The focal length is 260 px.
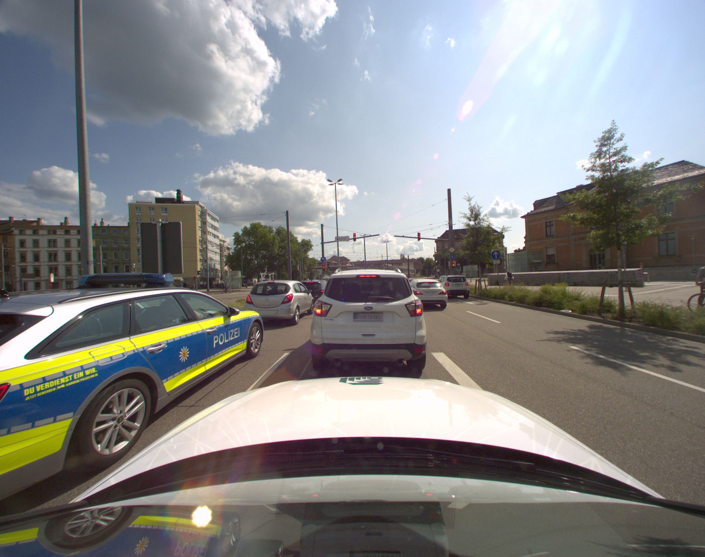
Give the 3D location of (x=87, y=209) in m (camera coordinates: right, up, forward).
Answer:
(-5.87, 1.44, 5.74)

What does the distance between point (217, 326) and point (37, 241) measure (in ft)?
324

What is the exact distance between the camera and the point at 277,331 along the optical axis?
7776mm

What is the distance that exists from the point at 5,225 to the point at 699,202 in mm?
130003

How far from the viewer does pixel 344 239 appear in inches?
1102

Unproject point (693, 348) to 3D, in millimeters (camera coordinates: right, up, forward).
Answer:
(6736, -1419, 5284)

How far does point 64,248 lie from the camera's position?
6487cm

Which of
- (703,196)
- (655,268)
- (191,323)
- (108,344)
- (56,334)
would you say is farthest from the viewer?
(703,196)

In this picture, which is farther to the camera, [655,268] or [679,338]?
[655,268]

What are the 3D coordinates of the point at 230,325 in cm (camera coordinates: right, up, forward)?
(-204, -78, 425)

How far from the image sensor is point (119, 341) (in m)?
2.39

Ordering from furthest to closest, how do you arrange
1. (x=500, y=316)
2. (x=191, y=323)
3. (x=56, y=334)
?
(x=500, y=316) → (x=191, y=323) → (x=56, y=334)

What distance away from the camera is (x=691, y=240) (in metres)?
29.0

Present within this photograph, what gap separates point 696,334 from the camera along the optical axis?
5934mm

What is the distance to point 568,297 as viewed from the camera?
1121 centimetres

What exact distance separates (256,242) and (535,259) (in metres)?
69.5

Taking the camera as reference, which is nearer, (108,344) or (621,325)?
(108,344)

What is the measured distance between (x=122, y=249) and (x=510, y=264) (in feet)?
287

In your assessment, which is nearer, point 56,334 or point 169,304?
point 56,334

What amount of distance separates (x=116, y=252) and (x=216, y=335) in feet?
286

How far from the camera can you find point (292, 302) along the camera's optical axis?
853 cm

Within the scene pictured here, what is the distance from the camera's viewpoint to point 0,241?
62.2 meters

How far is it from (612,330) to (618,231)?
11.5 feet
